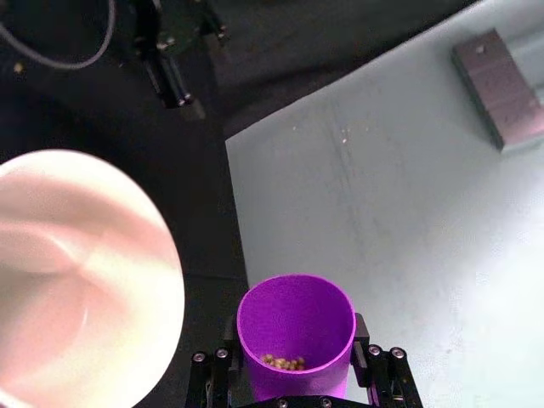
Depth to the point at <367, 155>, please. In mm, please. approximately 794 mm
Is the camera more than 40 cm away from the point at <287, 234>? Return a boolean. true
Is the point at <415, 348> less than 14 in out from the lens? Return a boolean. false
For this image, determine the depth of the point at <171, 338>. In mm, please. approximately 205 mm
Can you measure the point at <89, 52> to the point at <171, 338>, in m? approximately 0.301 m
